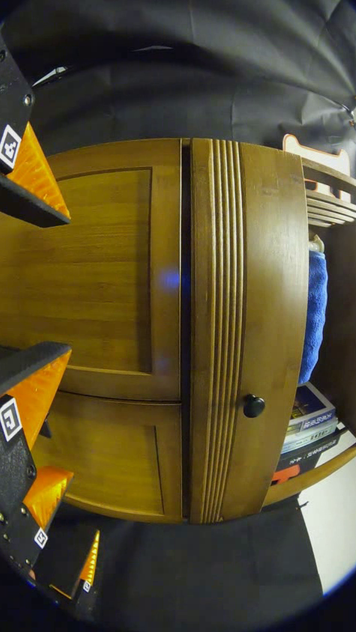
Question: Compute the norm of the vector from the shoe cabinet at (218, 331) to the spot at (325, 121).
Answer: 86.2 centimetres.

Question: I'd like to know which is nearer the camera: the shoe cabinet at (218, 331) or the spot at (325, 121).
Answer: The shoe cabinet at (218, 331).

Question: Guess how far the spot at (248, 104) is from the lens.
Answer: 44.3 centimetres.

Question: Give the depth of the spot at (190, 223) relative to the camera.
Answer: 21.3 centimetres.

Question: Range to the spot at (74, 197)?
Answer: 20.3 centimetres.

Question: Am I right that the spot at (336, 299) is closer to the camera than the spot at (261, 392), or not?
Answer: Nope.

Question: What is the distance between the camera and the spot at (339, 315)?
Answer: 58.0 centimetres.

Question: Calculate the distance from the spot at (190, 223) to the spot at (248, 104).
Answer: 58.3 centimetres.

